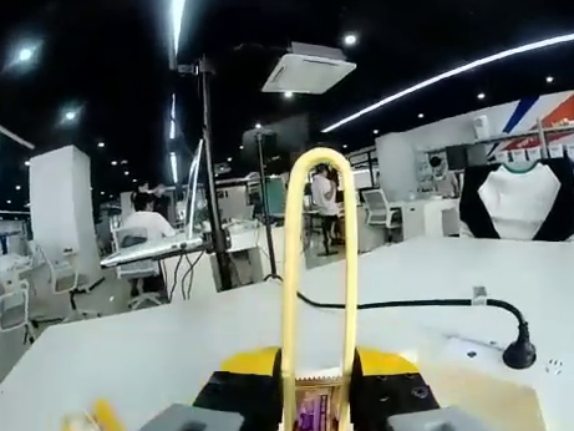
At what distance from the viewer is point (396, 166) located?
5.14 metres

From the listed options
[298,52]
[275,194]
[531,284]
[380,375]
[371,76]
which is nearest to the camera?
[380,375]

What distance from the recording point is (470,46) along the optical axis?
230.0cm

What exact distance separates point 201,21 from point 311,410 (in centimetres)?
295.4

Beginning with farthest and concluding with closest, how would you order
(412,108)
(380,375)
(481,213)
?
1. (412,108)
2. (481,213)
3. (380,375)

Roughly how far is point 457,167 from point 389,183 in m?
2.28

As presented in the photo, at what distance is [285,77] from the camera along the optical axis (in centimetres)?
294.6

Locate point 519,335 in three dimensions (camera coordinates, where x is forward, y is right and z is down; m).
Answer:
(0.144, 0.204, 0.106)

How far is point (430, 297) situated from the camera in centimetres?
35.5

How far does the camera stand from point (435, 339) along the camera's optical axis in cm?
23.6

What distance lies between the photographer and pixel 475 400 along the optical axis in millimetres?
113

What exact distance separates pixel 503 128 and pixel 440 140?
1.37 meters

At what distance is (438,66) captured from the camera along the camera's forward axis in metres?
2.96

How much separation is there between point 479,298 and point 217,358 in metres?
0.30

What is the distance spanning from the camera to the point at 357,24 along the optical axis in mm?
2288

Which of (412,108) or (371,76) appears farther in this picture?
(412,108)

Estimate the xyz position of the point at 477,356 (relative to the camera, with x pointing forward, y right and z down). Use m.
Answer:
(0.177, 0.183, 0.138)

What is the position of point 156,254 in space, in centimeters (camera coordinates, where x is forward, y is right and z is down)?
(55.8, -31.0, 8.7)

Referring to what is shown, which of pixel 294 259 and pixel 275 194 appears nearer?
pixel 294 259

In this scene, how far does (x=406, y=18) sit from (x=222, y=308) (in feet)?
10.46

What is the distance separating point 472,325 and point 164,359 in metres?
0.39

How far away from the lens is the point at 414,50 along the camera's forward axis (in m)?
2.68

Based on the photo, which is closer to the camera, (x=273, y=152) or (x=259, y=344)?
(x=259, y=344)
